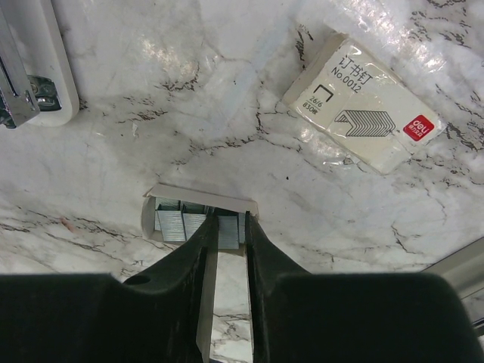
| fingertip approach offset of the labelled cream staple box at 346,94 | 1.2 cm |
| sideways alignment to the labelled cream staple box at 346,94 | 4.3 cm right |
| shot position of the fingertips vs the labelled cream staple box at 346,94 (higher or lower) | lower |
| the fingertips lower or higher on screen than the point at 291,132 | lower |
